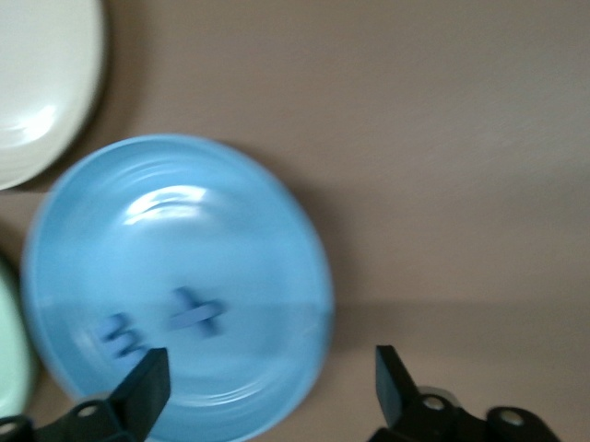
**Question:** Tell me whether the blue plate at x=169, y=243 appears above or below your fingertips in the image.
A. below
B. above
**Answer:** B

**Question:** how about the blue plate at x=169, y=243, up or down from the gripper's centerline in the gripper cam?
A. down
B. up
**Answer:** B

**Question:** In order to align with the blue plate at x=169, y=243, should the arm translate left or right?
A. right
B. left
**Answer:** B

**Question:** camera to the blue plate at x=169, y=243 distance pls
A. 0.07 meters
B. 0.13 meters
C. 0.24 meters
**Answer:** C

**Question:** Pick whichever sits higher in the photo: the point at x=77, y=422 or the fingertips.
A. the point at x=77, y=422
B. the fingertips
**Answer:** B

